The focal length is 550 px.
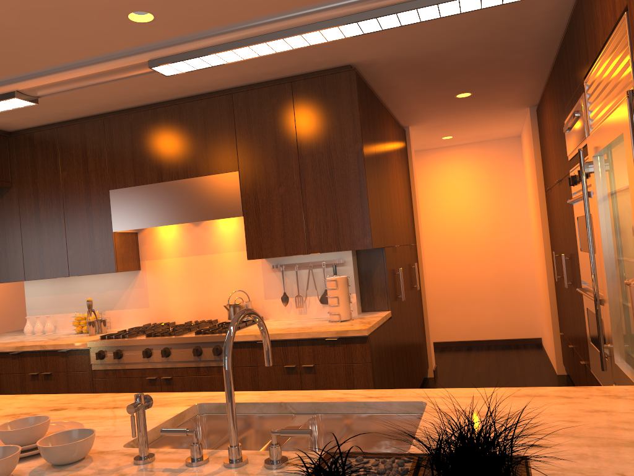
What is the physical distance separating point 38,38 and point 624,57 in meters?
2.69

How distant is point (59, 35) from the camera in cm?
277

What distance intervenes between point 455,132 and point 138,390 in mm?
4369

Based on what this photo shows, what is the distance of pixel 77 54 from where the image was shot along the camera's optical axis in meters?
3.03

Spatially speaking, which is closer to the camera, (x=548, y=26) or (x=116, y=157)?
(x=548, y=26)

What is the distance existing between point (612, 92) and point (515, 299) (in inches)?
195

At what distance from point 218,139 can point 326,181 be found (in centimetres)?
85

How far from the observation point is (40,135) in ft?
14.2

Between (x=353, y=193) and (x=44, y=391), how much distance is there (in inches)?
102

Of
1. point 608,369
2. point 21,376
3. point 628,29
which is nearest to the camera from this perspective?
point 628,29

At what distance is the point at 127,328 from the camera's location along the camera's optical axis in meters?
4.40

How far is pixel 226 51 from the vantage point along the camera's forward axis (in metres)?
1.25

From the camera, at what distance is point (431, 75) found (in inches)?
158

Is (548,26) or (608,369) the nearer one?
(608,369)

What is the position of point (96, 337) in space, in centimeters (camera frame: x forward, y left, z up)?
(400, 161, -72)

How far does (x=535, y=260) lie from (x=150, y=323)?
178 inches

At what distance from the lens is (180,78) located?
3576mm

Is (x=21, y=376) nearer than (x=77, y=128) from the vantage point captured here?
Yes

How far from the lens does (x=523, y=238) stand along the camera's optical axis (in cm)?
686

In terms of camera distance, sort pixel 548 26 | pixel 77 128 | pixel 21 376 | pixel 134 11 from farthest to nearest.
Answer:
pixel 77 128 → pixel 21 376 → pixel 548 26 → pixel 134 11

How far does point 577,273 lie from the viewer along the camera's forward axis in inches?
147

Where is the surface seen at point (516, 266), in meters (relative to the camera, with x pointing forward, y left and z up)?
(6.88, -2.49, -0.36)

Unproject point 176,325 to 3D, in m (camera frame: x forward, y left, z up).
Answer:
(4.05, 1.04, -0.64)
